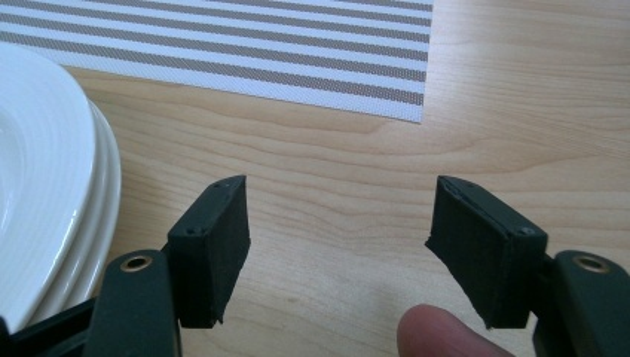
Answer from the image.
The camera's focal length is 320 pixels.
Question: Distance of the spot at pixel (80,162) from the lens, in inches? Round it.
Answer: 4 in.

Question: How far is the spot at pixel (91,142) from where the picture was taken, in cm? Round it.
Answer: 12 cm.

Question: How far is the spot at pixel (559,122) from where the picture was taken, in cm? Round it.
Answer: 18 cm.

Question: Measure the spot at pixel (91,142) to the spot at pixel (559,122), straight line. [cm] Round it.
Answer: 23 cm.

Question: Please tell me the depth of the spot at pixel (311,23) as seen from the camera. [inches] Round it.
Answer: 10 in.

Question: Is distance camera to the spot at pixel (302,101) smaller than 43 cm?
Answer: Yes.

